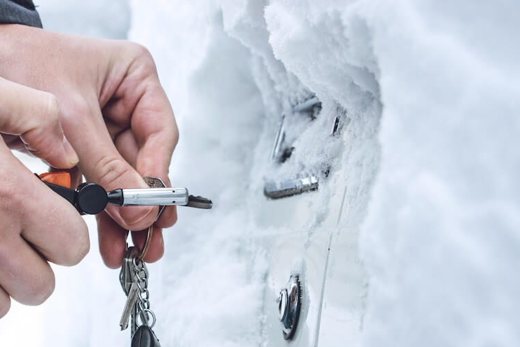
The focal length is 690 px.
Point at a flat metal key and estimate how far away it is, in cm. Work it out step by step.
Position in the image: (129, 306)
Opposite edges: (122, 330), (136, 282)
Size in pixels = √((136 - 122)² + (330 - 282)²) = 50 px
True size ≈ 2.7 cm
Depth = focal length × true size / size in pixels = 690 × 2.7 / 50 = 37.3 cm
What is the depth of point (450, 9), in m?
0.261
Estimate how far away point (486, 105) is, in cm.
24.9
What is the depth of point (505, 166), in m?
0.245
